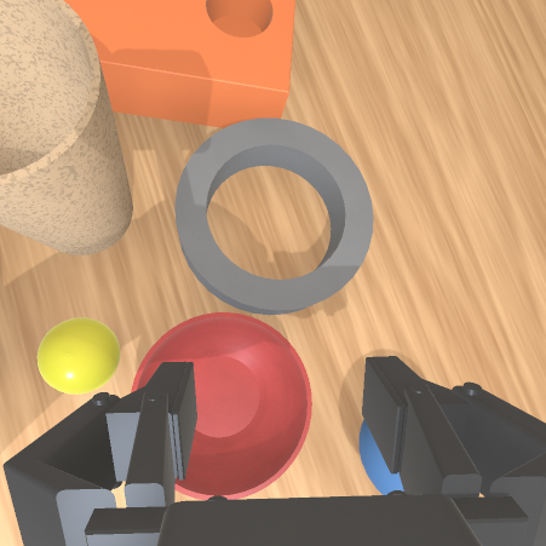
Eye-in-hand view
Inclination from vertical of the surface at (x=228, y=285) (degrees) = 90°
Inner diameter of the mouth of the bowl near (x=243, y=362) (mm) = 80 mm
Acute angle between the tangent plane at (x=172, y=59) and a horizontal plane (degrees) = 0°
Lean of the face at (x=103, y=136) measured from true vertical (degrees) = 4°
